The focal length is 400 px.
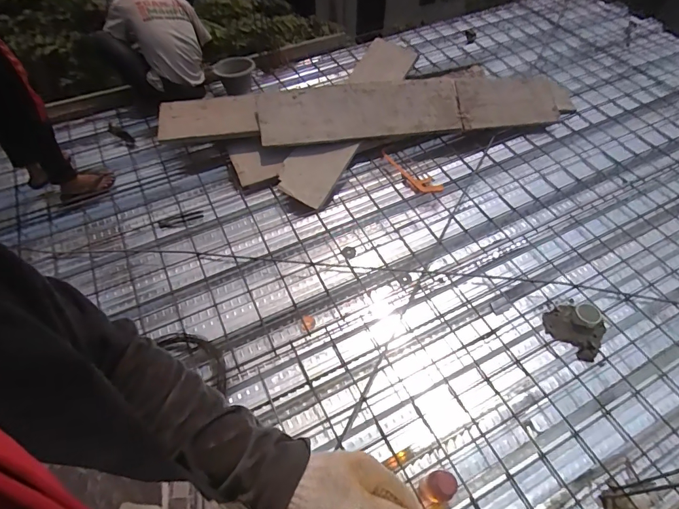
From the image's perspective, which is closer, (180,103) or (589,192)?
(589,192)

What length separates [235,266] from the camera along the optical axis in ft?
6.493

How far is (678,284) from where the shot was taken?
6.214 feet

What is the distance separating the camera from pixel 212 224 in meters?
2.169

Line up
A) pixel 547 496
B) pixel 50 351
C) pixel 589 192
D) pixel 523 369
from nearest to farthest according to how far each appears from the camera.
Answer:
1. pixel 50 351
2. pixel 547 496
3. pixel 523 369
4. pixel 589 192

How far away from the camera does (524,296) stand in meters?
1.840

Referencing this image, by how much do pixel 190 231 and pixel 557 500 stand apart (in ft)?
6.475

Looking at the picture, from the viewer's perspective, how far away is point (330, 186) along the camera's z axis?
2.271 meters

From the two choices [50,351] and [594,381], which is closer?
[50,351]

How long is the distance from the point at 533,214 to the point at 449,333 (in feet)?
3.030

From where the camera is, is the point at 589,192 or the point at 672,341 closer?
the point at 672,341

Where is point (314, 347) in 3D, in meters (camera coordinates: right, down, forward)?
(-0.103, 0.392, 1.701)

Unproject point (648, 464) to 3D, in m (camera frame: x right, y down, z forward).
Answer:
(1.085, 0.738, 1.420)

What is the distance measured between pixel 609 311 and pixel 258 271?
5.223 feet

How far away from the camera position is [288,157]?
231.4cm

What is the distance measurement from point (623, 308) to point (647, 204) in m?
0.779

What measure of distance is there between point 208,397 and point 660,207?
103.13 inches

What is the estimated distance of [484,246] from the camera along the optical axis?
2012 millimetres

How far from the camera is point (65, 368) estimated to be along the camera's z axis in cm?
24.7

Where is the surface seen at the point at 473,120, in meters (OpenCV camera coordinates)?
(0.794, -0.798, 2.401)

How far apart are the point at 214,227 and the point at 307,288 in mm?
669

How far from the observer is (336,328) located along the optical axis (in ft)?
5.735

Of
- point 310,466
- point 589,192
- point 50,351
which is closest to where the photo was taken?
point 50,351
